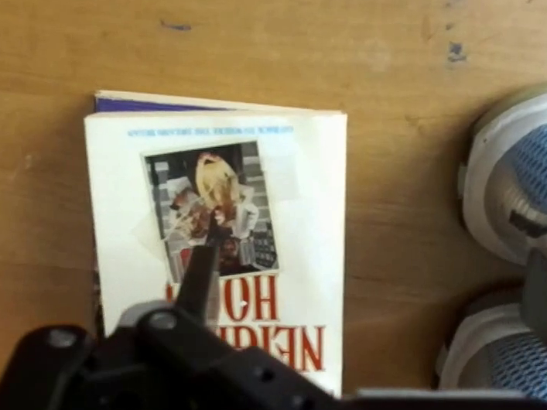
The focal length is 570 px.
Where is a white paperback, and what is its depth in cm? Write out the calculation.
Location: (217, 173)
Opposite edges: (96, 240), (343, 245)
Size in the image = sqrt((343 - 96)**2 + (245 - 240)**2) = 247 px
True size ~ 10.5 cm
Depth = focal length * true size / size in the image = 570 * 10.5 / 247 = 24.2 cm
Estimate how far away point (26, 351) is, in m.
0.10
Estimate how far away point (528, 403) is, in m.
0.10
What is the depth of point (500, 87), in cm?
26.3
